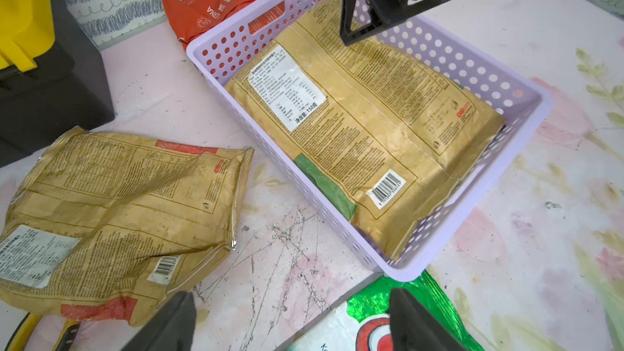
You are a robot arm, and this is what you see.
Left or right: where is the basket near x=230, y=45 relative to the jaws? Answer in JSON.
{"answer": "left"}
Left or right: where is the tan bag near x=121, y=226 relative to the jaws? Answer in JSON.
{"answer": "left"}
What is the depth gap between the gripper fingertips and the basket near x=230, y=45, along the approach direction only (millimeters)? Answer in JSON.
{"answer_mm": 326}
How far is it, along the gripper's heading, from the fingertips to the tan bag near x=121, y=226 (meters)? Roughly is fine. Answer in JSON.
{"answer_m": 0.15}
